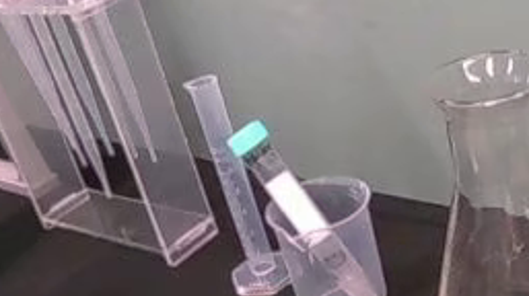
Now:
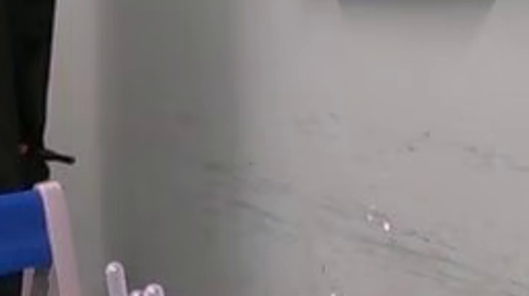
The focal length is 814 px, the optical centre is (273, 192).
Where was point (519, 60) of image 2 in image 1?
out of view
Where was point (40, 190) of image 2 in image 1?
out of view
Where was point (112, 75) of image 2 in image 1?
out of view
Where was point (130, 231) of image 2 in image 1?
out of view
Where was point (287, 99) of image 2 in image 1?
out of view
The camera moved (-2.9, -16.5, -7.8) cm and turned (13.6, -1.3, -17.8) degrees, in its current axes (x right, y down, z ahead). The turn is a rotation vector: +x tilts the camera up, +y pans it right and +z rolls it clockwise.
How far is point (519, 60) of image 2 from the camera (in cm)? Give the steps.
In image 1: out of view, so can't triangulate
Depth by eye: about 76.2 cm
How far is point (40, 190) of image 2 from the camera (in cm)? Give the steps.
In image 1: out of view, so can't triangulate
Depth by eye: about 74.1 cm
